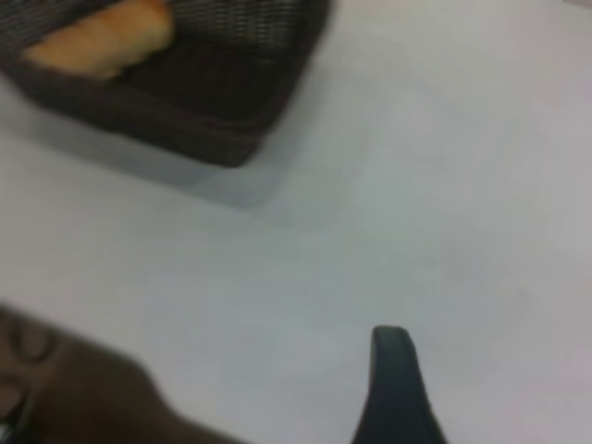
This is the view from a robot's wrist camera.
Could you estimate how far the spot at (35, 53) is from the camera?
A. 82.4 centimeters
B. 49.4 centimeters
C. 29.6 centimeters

B

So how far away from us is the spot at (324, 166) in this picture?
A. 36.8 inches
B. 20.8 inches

B

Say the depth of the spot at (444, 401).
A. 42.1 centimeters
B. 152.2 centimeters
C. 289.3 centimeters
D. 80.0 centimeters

A

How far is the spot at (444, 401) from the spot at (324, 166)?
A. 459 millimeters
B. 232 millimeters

B

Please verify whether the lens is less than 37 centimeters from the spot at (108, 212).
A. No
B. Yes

A

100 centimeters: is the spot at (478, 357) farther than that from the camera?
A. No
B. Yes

A

